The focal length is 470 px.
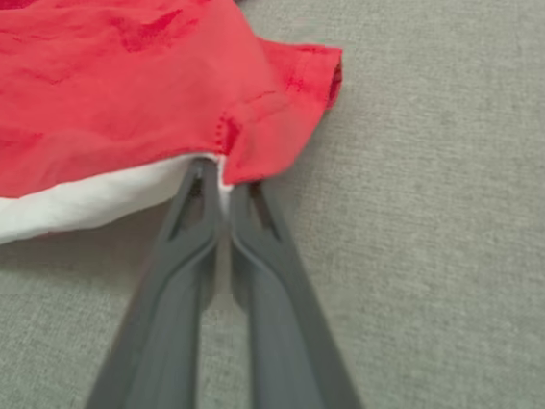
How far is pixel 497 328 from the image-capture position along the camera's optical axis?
0.490 ft

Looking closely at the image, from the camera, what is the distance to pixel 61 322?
16.7 centimetres

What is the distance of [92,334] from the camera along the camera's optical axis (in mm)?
163

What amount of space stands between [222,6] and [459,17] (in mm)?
123

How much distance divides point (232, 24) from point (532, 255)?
0.147 metres

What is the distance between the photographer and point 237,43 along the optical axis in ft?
0.627

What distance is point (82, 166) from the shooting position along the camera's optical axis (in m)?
0.162

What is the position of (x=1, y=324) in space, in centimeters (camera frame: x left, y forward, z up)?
(10.0, 17.0, -4.4)

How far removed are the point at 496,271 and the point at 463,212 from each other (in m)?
0.023

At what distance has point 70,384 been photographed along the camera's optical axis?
0.510ft

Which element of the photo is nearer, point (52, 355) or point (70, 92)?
point (52, 355)

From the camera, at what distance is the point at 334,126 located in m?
0.201

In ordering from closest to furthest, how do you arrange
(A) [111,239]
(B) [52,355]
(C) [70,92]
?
(B) [52,355], (A) [111,239], (C) [70,92]

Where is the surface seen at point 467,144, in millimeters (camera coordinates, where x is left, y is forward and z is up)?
(-75, 188, 24)

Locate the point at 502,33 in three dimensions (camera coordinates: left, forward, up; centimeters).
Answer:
(-11.2, 23.1, 8.4)

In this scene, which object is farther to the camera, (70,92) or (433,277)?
(70,92)

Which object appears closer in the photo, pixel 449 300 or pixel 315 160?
pixel 449 300

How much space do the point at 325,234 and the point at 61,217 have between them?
92 mm

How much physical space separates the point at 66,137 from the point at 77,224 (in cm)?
4.3

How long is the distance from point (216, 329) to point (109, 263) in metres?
0.051

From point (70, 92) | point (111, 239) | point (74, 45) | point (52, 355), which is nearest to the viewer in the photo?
point (52, 355)

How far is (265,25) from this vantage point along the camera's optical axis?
25.6 cm

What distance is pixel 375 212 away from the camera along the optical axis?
0.175 m
